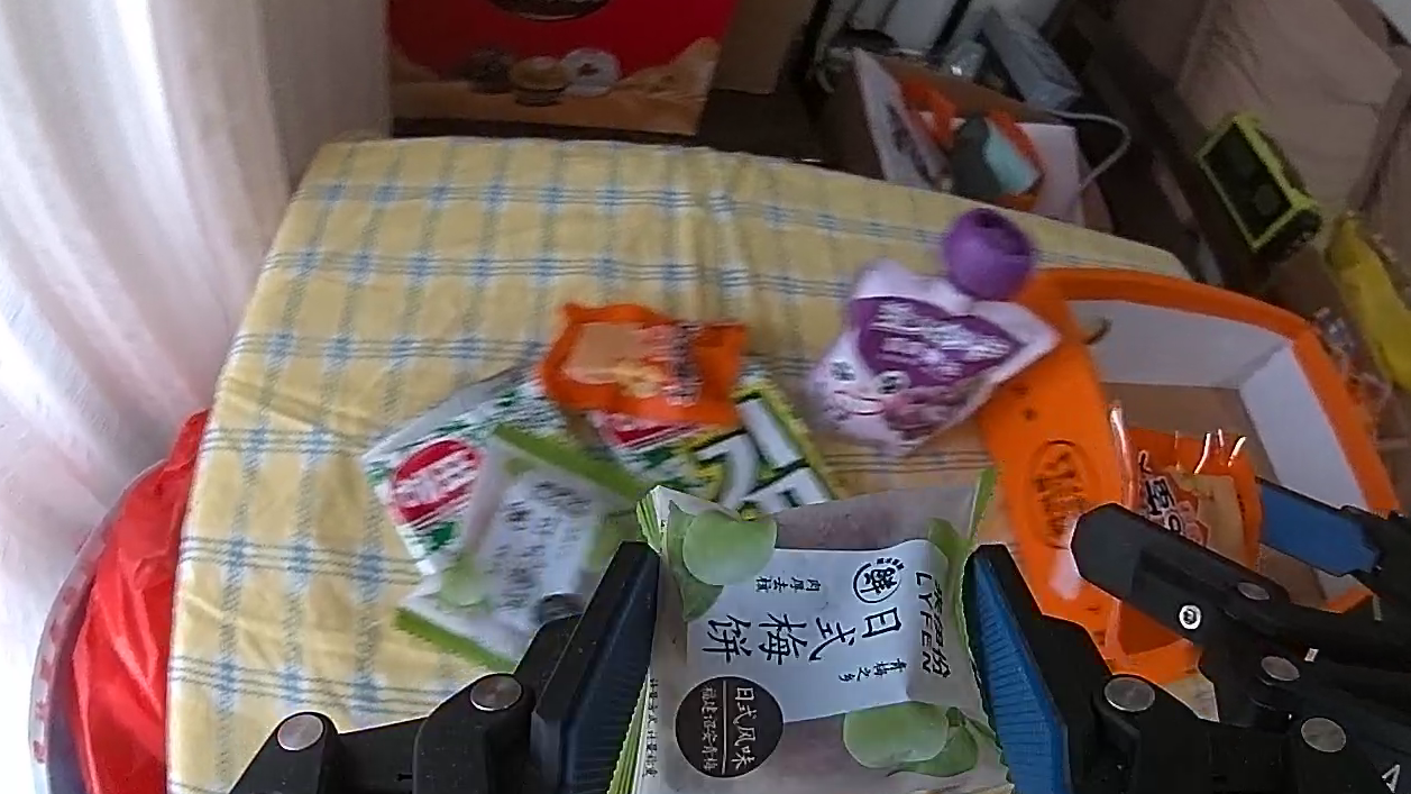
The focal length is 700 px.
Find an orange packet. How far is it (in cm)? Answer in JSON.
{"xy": [638, 361], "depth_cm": 25.8}
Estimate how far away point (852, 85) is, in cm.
69.6
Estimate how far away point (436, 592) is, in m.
0.180
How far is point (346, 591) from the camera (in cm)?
19.1
